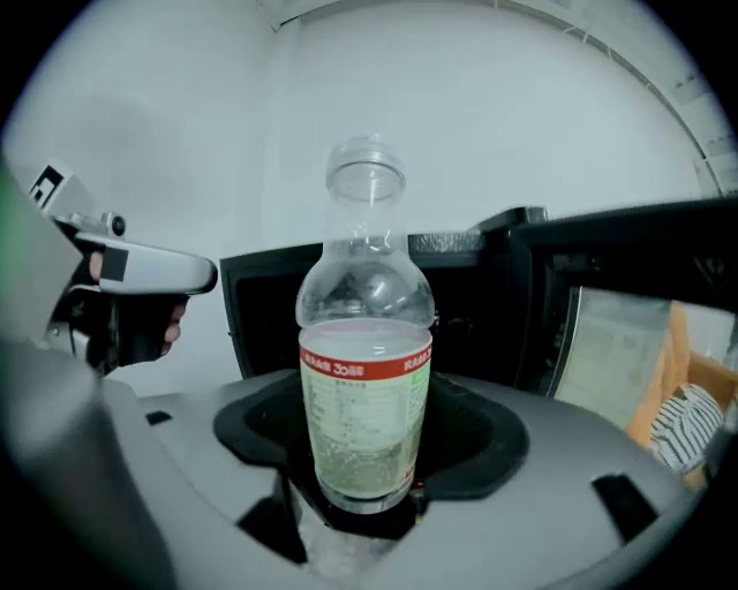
What's nearer the camera in this picture, point 405,141 or point 513,258? Answer: point 513,258
Please identify which of point 419,199 and point 465,258 is nearest the camera. Answer: point 465,258
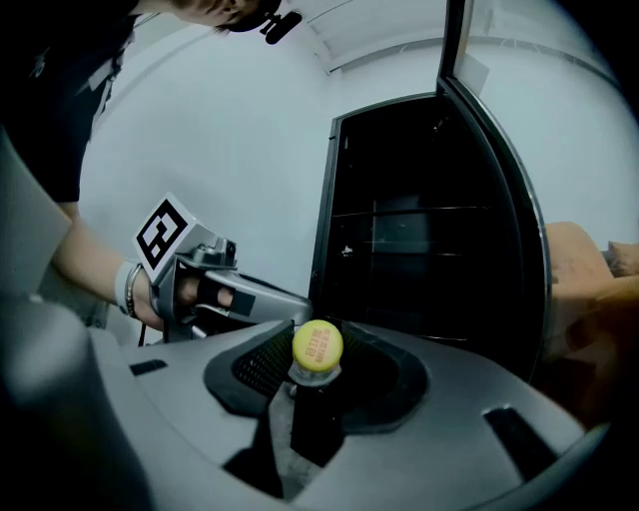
What's nearer the camera in this picture, the yellow cap located at 318,345 or point 266,157? Answer: yellow cap located at 318,345
Please identify which of point 329,225 and point 327,127 is nearest the camera. Answer: point 329,225
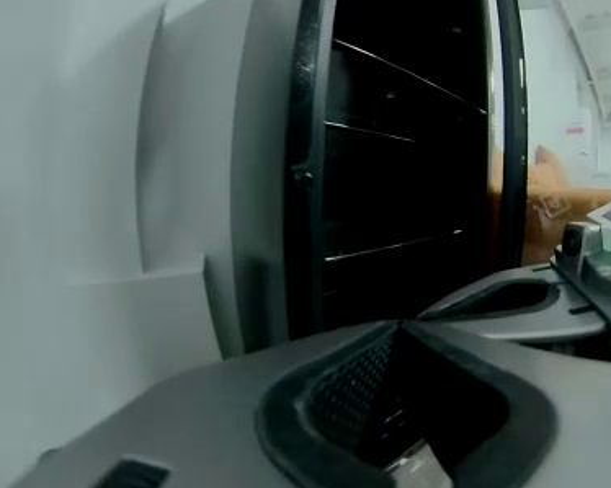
What's nearer the camera in this picture, point 224,129 or point 322,90? Answer: point 322,90
Please identify which of point 214,350 and point 587,12 is nearest the camera. Answer: point 214,350
